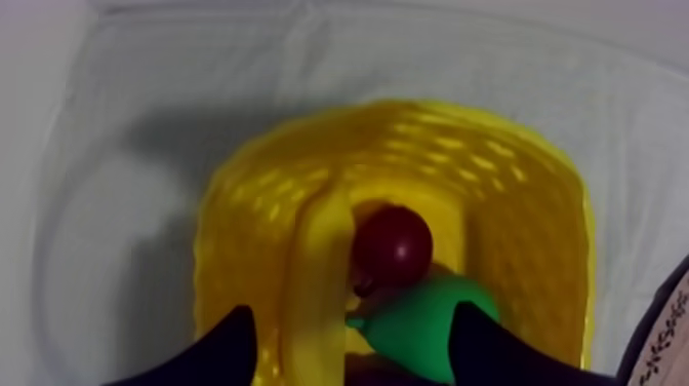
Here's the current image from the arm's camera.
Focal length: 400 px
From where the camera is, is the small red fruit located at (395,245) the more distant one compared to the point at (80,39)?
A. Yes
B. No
B.
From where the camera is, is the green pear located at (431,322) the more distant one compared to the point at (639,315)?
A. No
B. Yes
A.
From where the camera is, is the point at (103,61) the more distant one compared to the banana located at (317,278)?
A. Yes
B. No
A.
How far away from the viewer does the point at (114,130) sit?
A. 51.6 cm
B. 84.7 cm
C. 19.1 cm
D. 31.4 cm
D.
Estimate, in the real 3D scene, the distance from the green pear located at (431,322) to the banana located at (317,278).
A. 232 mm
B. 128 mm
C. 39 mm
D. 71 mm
D.
